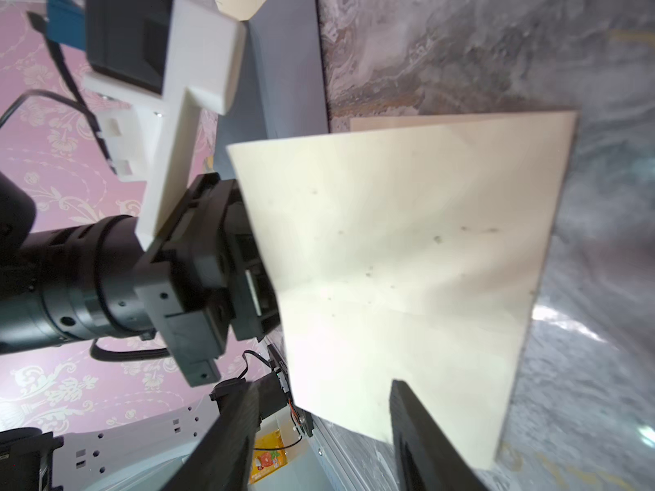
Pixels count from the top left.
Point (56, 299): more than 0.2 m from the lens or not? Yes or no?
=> no
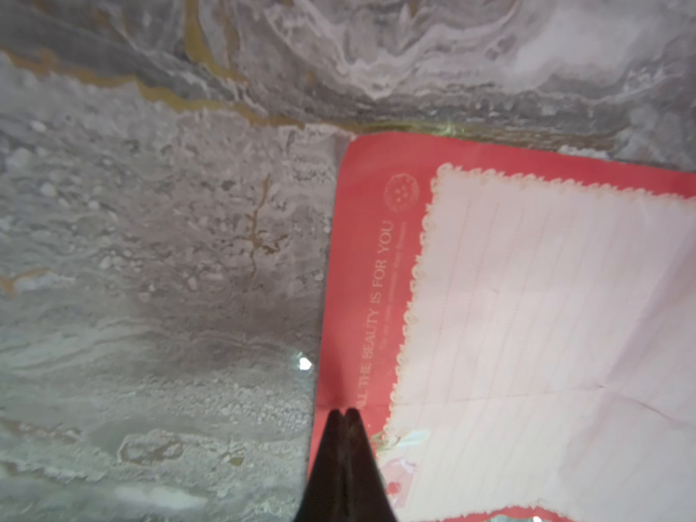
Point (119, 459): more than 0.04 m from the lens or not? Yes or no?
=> yes
